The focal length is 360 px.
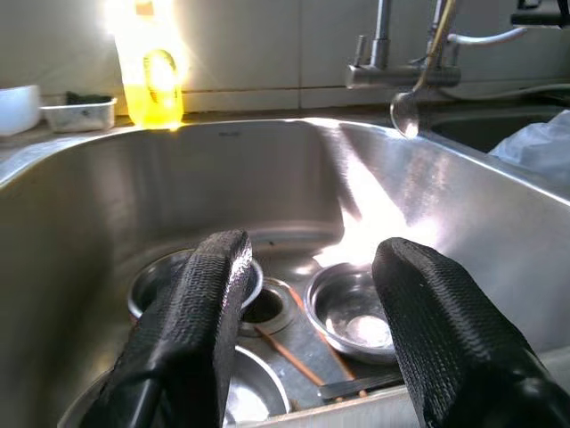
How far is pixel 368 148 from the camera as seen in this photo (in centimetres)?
50.9

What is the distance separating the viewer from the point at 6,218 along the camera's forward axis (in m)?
0.300

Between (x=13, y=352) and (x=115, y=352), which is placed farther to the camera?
(x=115, y=352)

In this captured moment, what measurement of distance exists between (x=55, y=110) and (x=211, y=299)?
48.6cm

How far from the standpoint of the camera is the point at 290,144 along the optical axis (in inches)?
21.41

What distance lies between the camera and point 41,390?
0.310 m

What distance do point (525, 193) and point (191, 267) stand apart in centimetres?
33.4

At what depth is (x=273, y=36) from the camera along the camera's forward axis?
53.8 centimetres

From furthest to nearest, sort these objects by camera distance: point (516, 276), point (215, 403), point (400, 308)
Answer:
point (516, 276), point (400, 308), point (215, 403)

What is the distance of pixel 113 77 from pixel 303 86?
28.1 centimetres

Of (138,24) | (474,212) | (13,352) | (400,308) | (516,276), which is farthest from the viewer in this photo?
(138,24)

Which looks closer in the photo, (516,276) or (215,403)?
(215,403)

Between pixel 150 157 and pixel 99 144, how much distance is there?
0.066 metres

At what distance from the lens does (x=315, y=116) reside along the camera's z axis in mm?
554

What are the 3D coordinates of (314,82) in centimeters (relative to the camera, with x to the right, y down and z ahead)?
(4.3, -20.9, 57.9)

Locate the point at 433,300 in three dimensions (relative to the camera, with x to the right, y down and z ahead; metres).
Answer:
(0.028, 0.016, 0.069)

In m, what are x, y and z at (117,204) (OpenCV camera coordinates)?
(-0.219, -0.011, 0.465)

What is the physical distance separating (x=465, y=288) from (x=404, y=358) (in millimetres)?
22

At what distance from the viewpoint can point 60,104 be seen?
495mm

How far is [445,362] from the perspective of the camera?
6.3 centimetres

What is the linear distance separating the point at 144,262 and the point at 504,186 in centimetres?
43.8

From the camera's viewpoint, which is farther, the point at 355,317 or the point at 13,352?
the point at 355,317

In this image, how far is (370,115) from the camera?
55.4 cm
